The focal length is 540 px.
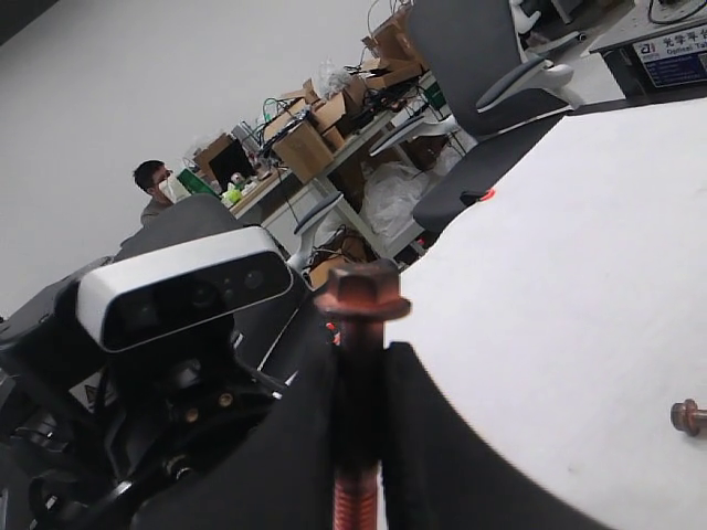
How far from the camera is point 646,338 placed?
0.370 m

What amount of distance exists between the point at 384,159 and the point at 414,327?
2376mm

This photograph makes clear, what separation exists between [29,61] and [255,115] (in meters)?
1.355

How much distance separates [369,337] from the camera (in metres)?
0.103

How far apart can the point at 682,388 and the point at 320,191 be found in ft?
7.618

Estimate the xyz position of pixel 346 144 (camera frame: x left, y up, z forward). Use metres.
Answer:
(0.066, 0.442, 2.442)

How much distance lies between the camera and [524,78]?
1400 millimetres

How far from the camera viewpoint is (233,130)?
3.544 meters

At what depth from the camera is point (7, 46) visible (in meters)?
3.234

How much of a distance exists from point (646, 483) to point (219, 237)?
0.261m

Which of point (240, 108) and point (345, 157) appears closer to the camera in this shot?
point (345, 157)

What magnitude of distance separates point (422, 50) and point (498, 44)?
0.371 metres

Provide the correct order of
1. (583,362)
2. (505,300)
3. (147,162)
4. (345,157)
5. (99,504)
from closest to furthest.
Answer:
1. (99,504)
2. (583,362)
3. (505,300)
4. (345,157)
5. (147,162)

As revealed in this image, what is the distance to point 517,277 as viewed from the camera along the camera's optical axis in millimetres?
533

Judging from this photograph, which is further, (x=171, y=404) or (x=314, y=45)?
(x=314, y=45)

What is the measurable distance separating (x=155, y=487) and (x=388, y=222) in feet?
8.232

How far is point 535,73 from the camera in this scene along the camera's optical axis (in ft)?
4.646

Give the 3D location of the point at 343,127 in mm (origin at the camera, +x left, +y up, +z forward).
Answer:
(86, 546, 2582)

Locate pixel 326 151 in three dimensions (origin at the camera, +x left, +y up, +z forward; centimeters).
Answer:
(15.5, 40.5, 242.9)

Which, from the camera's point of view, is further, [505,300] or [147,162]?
[147,162]

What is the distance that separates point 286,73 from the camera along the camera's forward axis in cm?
358.2

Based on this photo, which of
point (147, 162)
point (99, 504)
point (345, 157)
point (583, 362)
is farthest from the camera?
point (147, 162)

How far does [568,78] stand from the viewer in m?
1.507
